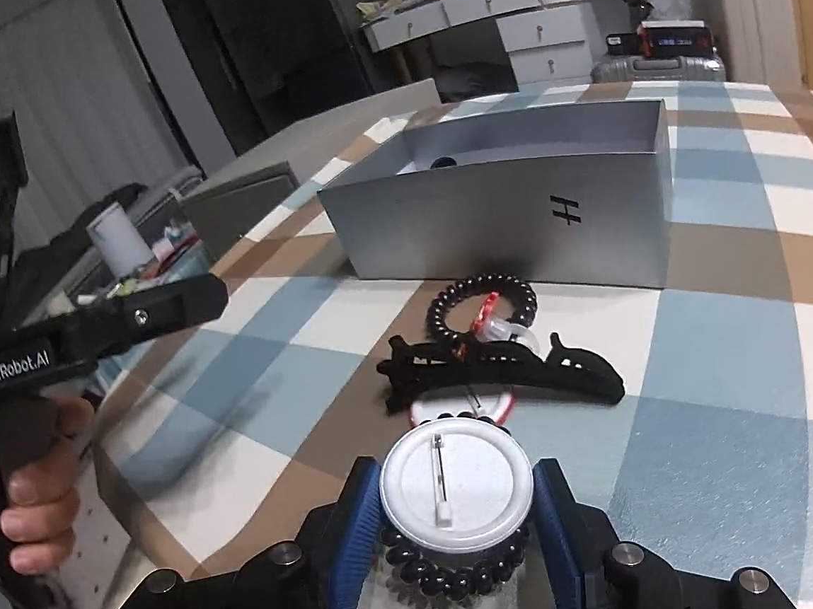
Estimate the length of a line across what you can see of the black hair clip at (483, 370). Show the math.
Actual span ≈ 8.4 cm
Edges: (383, 374), (611, 365)
Span in pixels = √((611 − 383)² + (374 − 365)²) = 228 px
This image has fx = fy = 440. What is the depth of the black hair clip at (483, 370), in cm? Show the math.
Distance = focal length × actual span ÷ span in pixels = 440 × 8.4 ÷ 228 = 16.2 cm
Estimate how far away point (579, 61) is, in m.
1.36
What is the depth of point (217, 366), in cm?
25.3
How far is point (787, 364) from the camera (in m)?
0.13
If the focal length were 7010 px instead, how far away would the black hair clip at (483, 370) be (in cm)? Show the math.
Distance = focal length × actual span ÷ span in pixels = 7010 × 8.4 ÷ 228 = 258.3 cm
